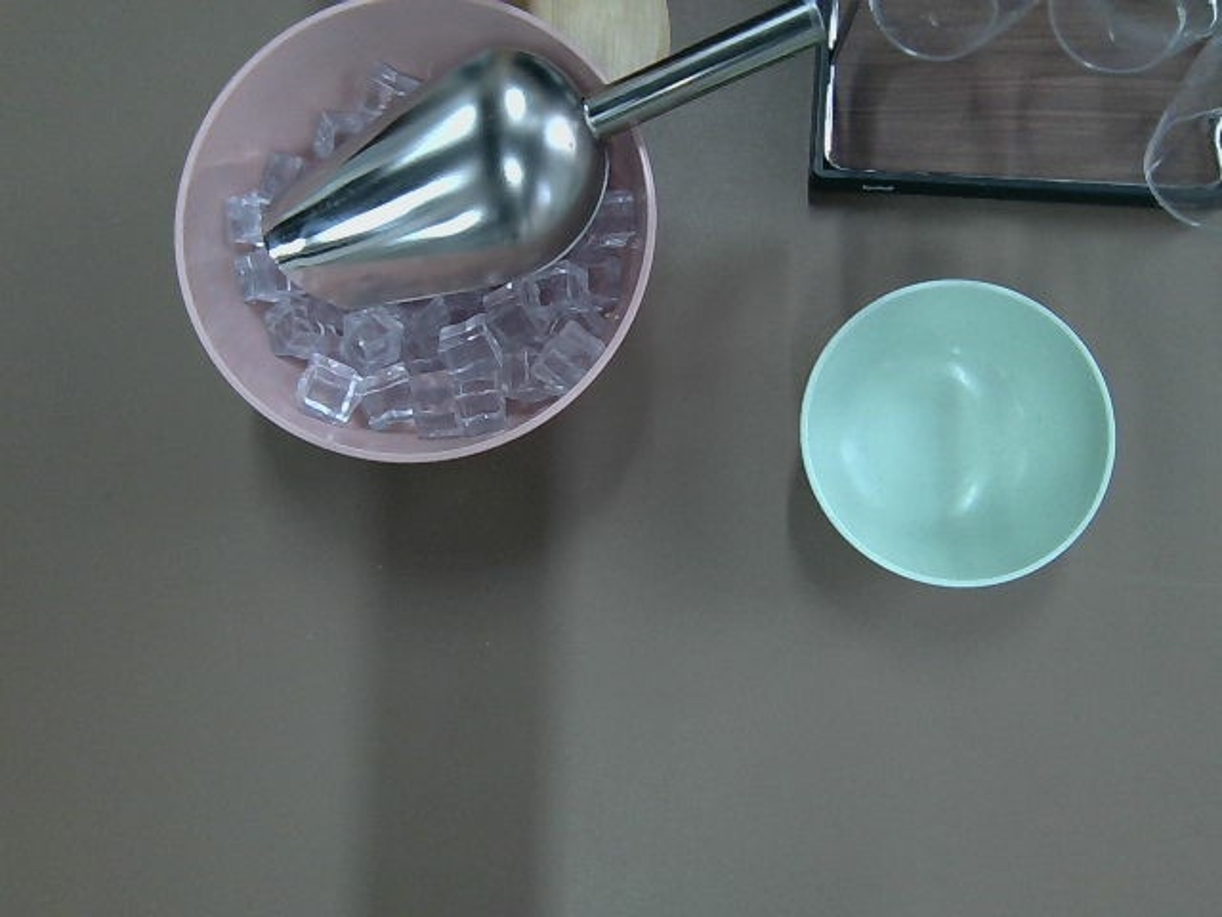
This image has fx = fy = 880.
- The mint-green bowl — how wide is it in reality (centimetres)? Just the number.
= 13.6
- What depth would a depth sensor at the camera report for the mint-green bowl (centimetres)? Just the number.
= 43.4
